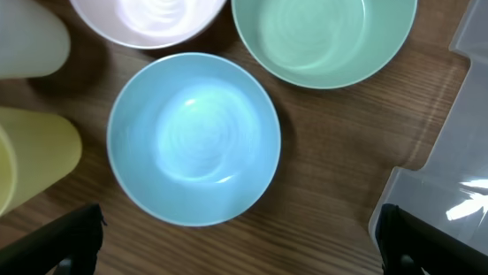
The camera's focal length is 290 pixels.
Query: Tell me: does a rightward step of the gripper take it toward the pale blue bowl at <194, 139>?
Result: No.
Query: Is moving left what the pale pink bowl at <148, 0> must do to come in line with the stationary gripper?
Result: No.
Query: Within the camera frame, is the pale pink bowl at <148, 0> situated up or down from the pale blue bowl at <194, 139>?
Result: Up.
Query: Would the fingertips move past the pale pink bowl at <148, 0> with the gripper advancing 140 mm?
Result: No.
